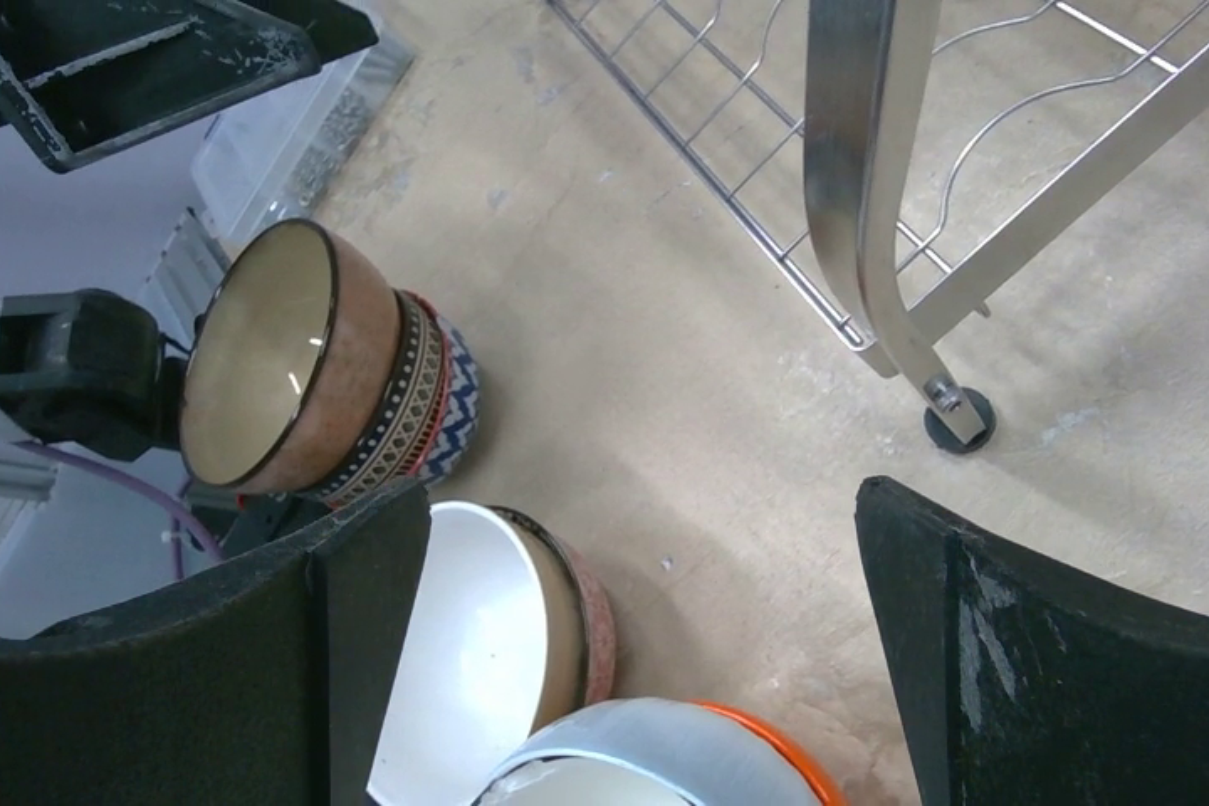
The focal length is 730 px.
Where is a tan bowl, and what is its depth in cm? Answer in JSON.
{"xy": [298, 340], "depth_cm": 36.3}
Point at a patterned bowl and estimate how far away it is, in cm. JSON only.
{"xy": [397, 435], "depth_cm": 32.9}
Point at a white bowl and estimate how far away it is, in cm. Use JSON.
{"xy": [491, 662], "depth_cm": 32.3}
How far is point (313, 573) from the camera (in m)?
0.099
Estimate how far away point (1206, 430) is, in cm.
22.4
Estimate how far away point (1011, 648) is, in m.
0.087
